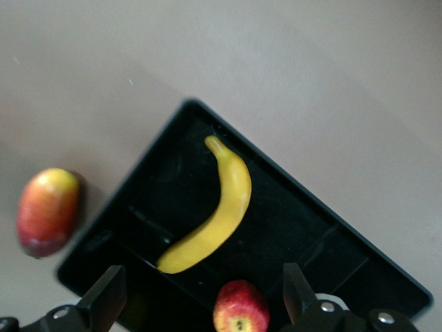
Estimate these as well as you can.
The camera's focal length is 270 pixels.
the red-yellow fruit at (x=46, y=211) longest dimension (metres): 0.116
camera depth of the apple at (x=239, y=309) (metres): 0.319
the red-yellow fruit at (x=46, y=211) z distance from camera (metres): 0.318
